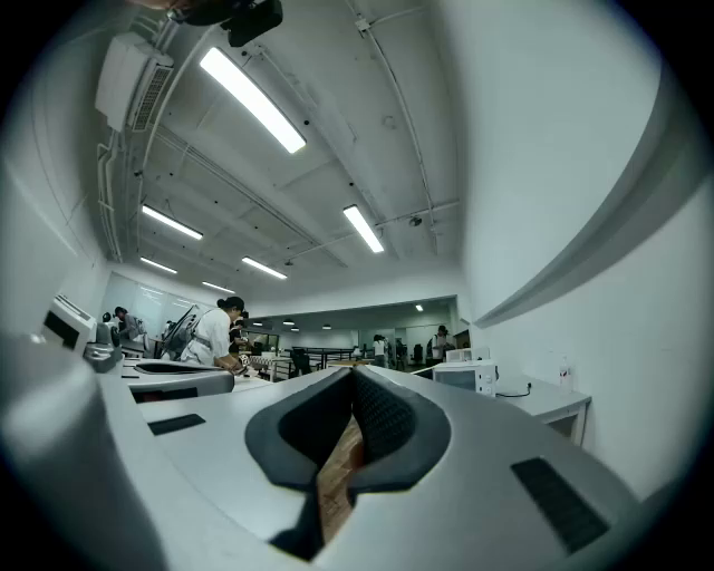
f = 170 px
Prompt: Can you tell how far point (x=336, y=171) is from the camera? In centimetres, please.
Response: 207.8 centimetres

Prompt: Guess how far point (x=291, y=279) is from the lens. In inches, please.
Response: 221.9 inches

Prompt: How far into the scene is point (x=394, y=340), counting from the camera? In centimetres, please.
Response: 533.8 centimetres

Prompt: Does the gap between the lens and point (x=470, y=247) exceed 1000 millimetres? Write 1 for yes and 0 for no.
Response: 1

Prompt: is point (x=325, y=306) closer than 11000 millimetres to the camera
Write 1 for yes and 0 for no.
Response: 1

